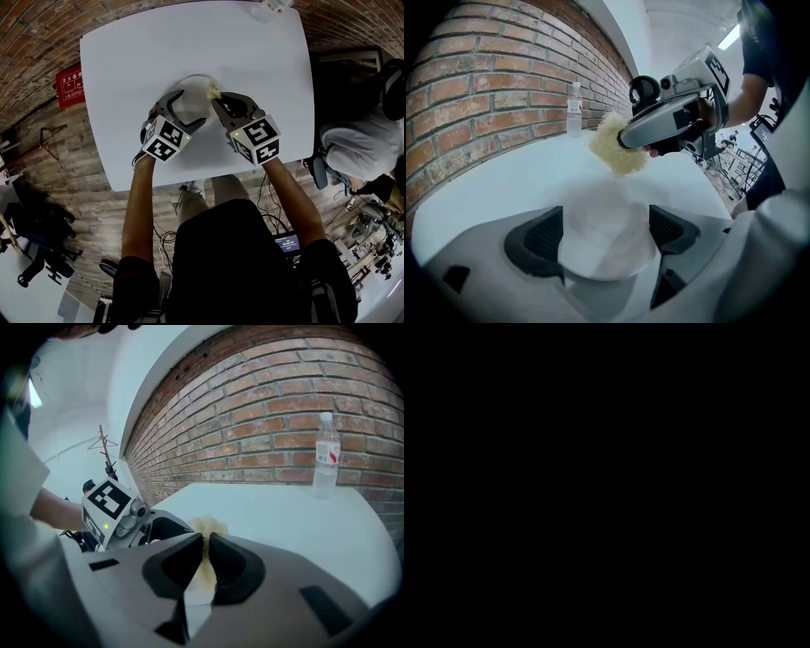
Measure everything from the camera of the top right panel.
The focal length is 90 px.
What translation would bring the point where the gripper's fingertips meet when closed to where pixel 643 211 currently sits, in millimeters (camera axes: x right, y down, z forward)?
(43, 20, 14)

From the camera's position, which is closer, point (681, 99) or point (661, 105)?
point (681, 99)

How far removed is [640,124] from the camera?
8.8 centimetres

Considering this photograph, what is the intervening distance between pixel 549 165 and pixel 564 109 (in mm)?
325

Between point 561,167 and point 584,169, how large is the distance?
5.5 cm

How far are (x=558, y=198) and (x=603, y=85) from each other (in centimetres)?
79.3

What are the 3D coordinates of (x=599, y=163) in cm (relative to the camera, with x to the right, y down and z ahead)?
(-2.2, 0.5, 23.4)

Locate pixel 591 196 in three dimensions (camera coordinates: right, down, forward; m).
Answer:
(-0.026, 0.055, 0.143)

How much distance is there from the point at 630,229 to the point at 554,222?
0.282 ft

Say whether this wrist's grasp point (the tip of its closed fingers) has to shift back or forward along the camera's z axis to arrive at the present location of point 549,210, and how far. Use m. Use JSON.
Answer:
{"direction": "back", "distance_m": 0.046}

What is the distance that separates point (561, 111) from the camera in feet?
1.26

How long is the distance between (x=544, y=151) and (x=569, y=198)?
0.668ft

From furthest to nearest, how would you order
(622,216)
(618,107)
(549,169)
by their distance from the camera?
1. (618,107)
2. (549,169)
3. (622,216)

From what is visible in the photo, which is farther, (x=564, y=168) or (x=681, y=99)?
(x=564, y=168)

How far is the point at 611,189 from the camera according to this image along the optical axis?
0.16 m

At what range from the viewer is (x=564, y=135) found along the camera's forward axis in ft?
1.39

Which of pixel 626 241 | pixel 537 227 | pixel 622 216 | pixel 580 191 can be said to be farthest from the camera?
pixel 580 191

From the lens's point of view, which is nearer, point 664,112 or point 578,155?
point 664,112

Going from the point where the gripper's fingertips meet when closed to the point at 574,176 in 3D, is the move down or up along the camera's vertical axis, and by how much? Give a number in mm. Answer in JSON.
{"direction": "up", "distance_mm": 23}

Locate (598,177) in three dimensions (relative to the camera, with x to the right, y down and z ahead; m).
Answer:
(-0.020, 0.032, 0.186)

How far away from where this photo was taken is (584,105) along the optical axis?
1.679ft

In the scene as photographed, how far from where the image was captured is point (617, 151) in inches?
4.45

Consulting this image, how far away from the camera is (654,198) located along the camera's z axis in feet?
0.48

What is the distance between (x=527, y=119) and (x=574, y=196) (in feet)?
1.07

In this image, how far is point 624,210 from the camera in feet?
0.41

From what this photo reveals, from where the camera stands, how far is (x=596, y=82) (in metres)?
0.52

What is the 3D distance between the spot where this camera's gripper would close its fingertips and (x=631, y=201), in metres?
0.04
